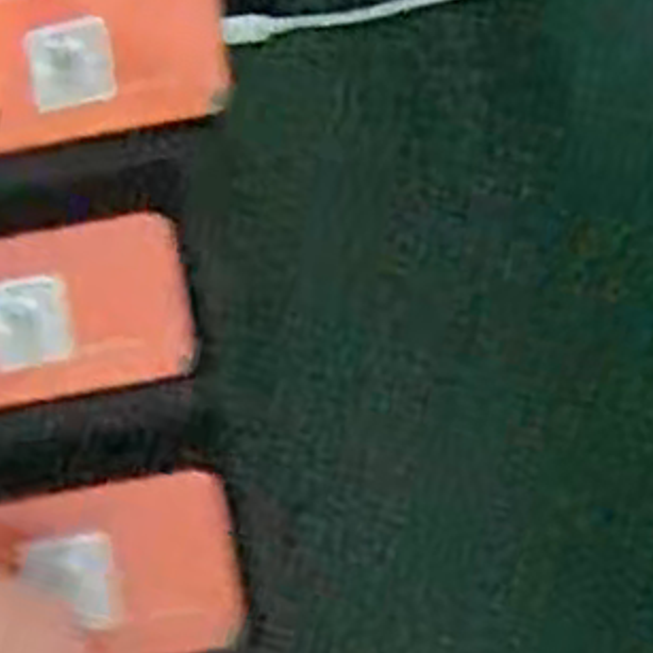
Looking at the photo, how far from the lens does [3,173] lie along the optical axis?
68.8 cm

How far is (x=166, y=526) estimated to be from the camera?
0.63 m

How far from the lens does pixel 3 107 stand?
0.69m

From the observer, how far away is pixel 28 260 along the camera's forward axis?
2.196 ft

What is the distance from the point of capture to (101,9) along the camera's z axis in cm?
69.0

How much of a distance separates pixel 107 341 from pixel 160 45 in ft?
0.45

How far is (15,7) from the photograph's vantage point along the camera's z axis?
2.269ft

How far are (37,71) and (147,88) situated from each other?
0.05 meters

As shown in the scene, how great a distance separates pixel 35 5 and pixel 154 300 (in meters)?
0.15

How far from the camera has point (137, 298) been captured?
66.5cm

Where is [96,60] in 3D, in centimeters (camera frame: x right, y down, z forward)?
(-10.4, -12.0, 68.6)

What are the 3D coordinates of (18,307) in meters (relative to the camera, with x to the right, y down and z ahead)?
(-0.137, -0.009, 0.660)

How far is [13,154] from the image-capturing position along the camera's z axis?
0.69 metres

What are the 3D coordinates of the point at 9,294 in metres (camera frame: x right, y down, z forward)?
(-0.141, -0.014, 0.661)

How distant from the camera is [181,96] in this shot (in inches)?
26.74

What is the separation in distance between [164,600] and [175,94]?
0.23 metres
